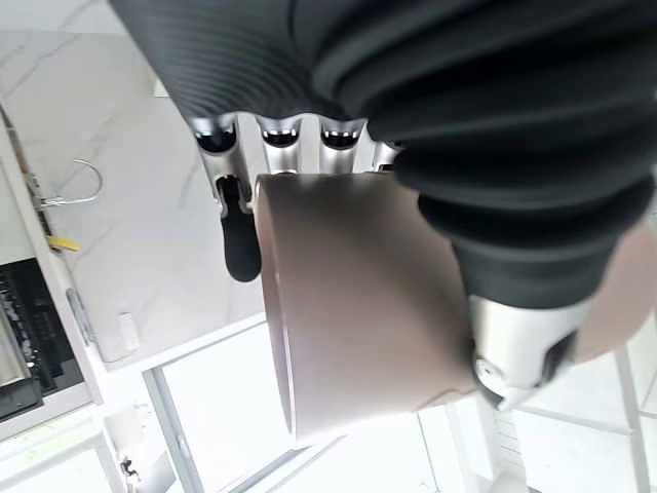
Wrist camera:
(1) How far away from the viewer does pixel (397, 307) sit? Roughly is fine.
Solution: 4 in
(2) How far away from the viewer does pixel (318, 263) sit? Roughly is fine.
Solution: 4 in
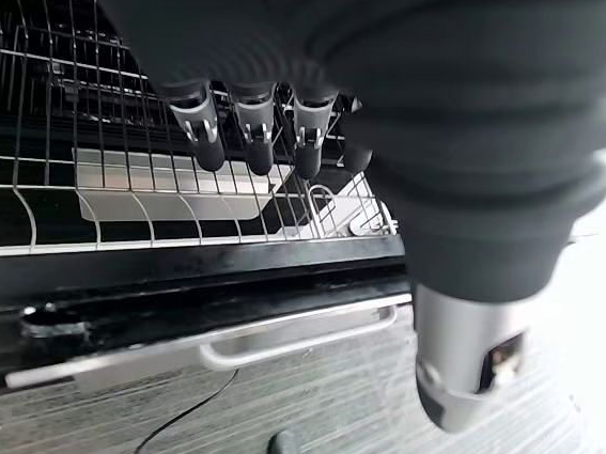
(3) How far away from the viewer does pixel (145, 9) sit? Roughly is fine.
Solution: 3 in
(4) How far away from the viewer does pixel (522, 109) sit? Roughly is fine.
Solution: 2 in
